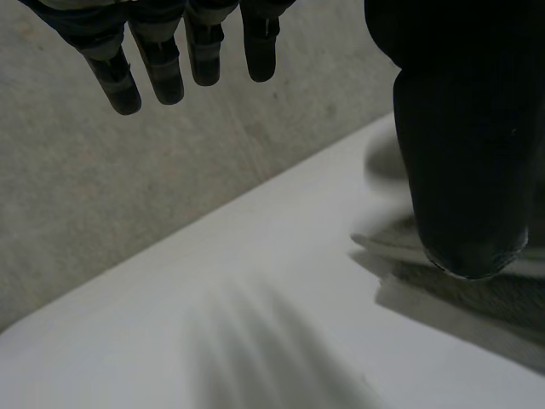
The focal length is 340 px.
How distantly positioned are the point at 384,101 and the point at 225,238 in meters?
0.54

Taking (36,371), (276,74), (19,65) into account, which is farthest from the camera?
(276,74)

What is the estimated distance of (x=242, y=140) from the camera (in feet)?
2.25

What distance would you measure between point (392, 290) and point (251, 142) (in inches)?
19.35

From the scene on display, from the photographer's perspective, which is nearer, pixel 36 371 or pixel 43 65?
pixel 36 371

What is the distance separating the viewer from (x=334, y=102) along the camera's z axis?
2.471ft

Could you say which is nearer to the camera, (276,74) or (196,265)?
(196,265)

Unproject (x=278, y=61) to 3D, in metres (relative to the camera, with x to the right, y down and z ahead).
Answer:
(0.012, -0.299, 0.685)

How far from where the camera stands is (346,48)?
74.0cm

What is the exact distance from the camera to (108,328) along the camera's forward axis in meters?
0.42

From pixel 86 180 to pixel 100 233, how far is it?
0.10m

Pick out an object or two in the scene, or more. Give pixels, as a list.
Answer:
- towel (494, 298)

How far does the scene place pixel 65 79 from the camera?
1.814 ft

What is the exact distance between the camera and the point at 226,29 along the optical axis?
2.087 feet

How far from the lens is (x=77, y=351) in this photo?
1.336ft

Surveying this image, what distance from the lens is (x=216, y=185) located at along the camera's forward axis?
0.68 metres

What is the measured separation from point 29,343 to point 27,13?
0.51 metres

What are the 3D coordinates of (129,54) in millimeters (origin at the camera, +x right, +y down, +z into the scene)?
(-252, -268, 579)
